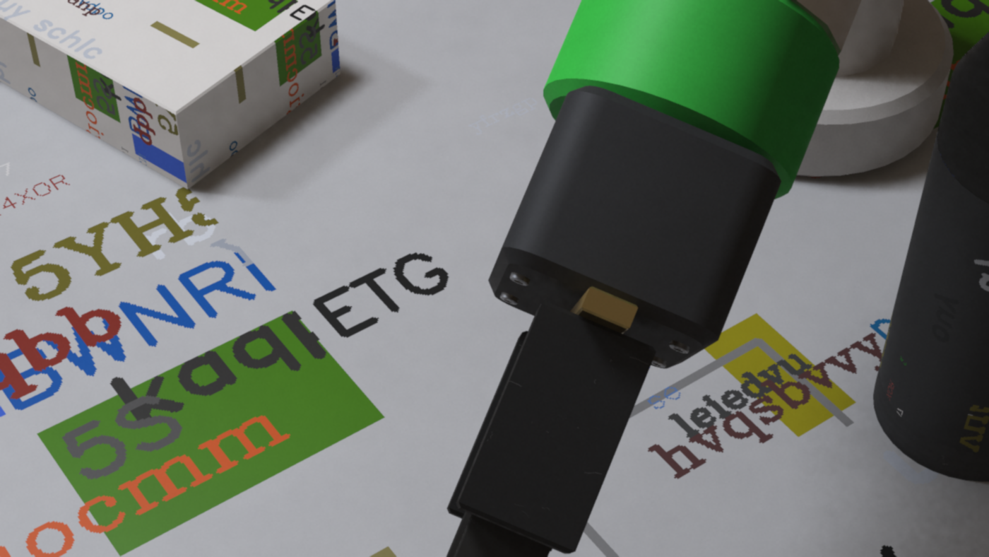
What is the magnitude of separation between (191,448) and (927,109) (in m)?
0.321

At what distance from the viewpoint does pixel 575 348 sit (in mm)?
409

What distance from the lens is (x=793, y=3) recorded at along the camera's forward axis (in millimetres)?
432

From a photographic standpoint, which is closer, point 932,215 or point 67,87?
point 932,215

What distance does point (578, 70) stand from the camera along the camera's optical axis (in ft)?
1.426

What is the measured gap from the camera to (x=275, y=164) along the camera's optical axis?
2.333 ft

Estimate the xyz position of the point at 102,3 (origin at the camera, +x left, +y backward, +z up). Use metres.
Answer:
(0.161, -0.719, 0.113)

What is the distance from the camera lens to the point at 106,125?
27.96 inches

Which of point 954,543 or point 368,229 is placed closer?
point 954,543

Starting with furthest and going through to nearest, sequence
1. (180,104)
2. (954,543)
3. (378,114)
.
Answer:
(378,114), (180,104), (954,543)

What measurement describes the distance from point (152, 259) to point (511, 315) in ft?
0.461

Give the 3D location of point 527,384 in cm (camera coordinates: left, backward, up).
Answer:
(-0.8, -40.7, -2.5)

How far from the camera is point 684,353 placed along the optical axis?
1.408ft

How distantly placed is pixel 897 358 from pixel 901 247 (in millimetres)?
99

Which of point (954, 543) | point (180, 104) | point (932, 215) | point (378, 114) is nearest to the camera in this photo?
point (932, 215)

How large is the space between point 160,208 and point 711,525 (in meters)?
0.256

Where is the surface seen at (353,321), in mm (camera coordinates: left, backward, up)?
(52, -650, -16)

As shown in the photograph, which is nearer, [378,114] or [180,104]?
[180,104]

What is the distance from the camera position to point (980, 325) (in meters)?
0.550

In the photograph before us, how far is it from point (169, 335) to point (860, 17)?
0.953 feet

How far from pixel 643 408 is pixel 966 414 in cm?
11.2

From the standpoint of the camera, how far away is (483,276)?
667 millimetres

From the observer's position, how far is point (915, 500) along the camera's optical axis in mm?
594
